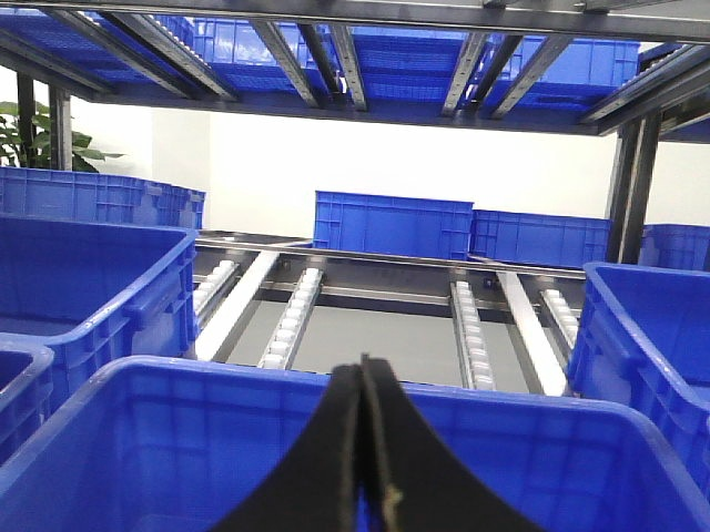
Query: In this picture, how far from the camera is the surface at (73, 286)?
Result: About 804 millimetres.
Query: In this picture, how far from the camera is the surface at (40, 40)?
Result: About 1586 millimetres.
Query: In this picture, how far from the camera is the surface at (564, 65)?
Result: About 1676 millimetres.
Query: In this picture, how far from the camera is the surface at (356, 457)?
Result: About 85 millimetres.
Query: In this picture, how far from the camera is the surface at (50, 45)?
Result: About 1630 millimetres.
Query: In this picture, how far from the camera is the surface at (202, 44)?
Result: About 1712 millimetres.
